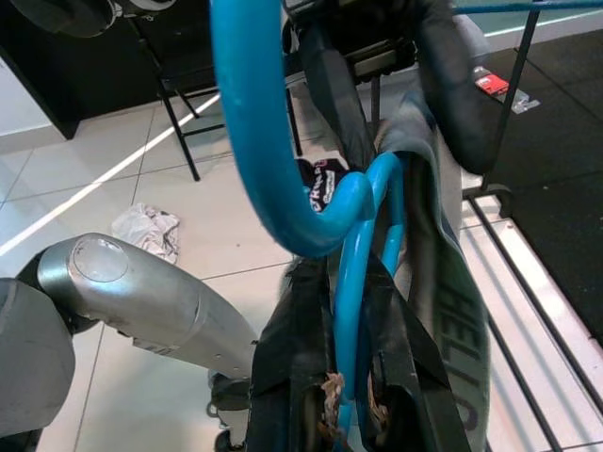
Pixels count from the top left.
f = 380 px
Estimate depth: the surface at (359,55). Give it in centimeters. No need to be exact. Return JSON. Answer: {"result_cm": 17}
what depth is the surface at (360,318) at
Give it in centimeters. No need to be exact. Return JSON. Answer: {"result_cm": 7}
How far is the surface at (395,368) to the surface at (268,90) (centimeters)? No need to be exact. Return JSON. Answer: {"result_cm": 5}
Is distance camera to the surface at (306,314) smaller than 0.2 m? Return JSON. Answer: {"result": true}
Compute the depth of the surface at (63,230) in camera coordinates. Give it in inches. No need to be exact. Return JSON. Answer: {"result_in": 52}
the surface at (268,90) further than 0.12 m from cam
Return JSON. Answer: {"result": false}
